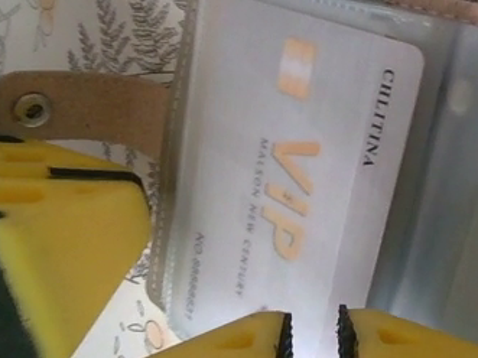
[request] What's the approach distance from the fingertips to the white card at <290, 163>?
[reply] 3.2 cm ahead.
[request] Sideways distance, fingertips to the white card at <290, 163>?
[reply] Probably 0.5 cm to the left.
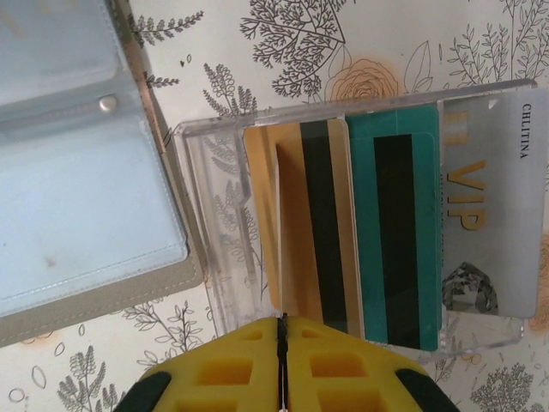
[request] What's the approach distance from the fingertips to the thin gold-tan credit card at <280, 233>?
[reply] 3.5 cm ahead.
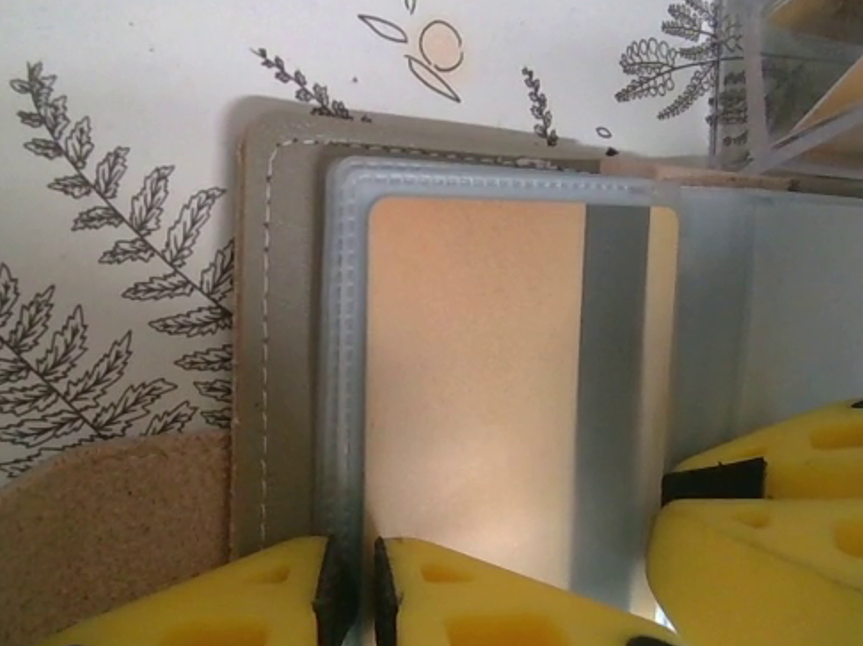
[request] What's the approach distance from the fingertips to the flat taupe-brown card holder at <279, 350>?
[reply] 1.1 cm ahead.
